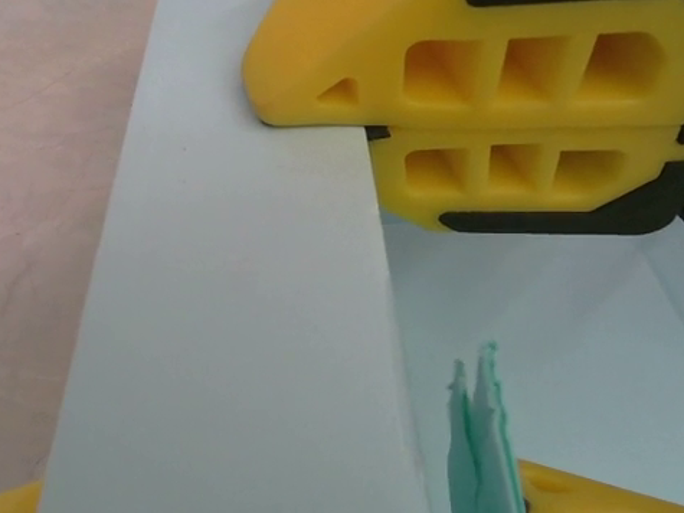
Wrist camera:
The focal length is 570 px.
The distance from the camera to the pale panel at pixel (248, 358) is 2.4 in.
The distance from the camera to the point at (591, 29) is 2.8 in.
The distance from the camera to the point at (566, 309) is 8.0 in.
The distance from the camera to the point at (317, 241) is 2.8 in.
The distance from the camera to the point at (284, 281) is 2.6 in.
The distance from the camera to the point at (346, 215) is 2.9 in.
